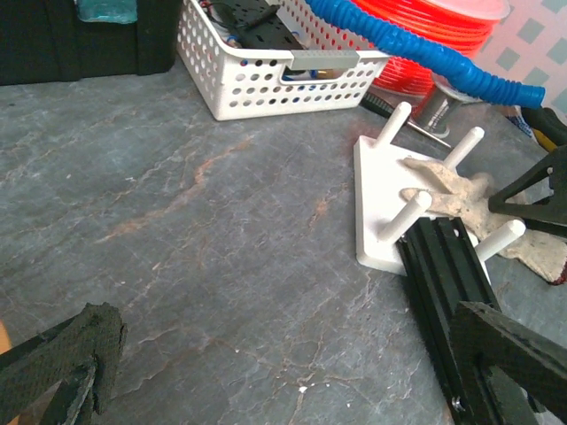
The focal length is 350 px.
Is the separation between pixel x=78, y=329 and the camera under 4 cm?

No

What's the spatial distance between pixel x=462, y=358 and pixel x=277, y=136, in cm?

Estimated: 31.3 cm.

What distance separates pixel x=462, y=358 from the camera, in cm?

Maybe 9.0 cm.

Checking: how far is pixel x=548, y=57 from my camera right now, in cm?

It's 57.8 cm away.

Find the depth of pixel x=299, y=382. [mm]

Around 223 mm.

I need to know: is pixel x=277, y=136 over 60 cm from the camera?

No

